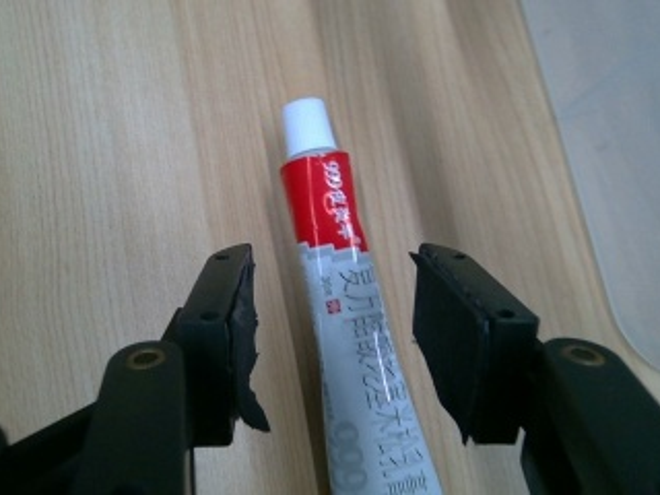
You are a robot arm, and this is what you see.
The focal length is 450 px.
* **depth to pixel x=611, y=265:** 0.15 metres
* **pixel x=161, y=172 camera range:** 0.14 metres
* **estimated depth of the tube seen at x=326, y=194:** 0.13 metres
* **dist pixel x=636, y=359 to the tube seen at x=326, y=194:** 0.11 metres
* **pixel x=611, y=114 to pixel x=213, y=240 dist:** 0.14 metres
